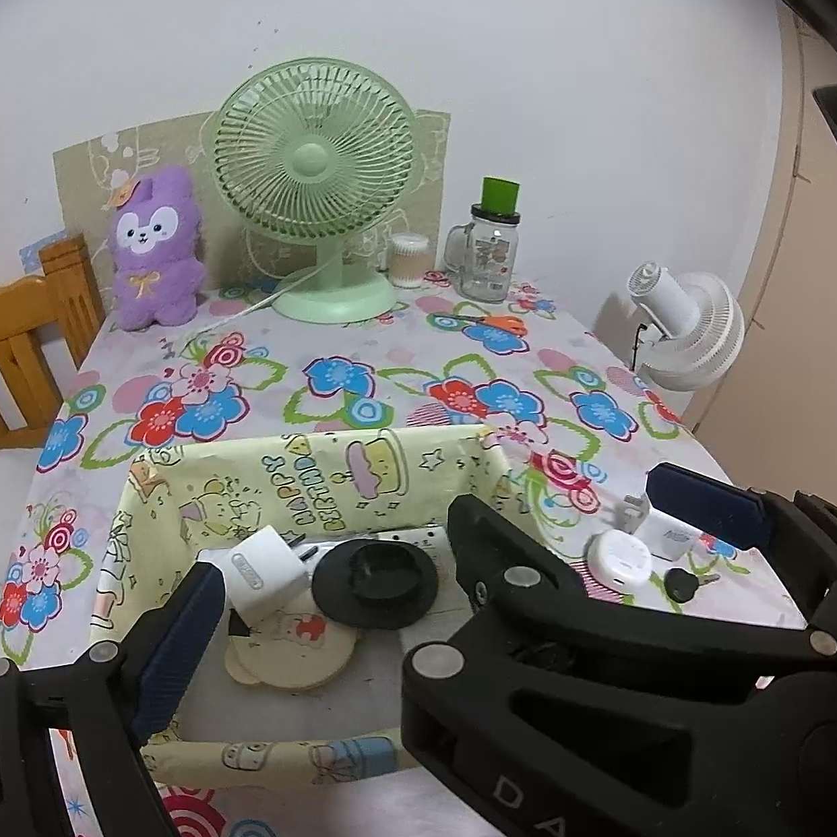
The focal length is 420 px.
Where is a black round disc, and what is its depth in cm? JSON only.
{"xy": [375, 585], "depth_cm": 21.9}
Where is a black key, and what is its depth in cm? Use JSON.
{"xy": [683, 581], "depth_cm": 24.8}
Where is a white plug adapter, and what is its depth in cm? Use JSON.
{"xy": [262, 571], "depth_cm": 21.3}
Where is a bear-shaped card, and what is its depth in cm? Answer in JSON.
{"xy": [286, 652], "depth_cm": 20.7}
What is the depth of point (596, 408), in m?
0.40
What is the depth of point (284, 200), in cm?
35.6
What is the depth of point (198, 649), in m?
0.09
